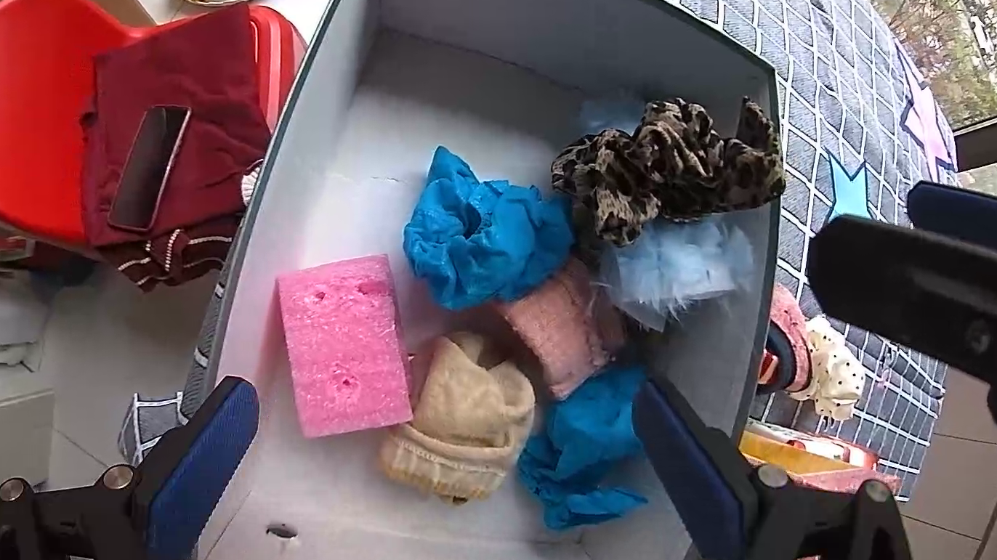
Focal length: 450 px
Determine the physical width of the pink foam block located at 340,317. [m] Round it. about 0.05 m
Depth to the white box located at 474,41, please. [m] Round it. about 0.24 m
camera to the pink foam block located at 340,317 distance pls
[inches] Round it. about 7 in
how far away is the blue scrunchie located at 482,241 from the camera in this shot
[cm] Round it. about 16 cm
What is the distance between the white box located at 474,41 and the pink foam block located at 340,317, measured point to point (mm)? about 170 mm
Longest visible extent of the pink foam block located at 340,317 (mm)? about 70 mm
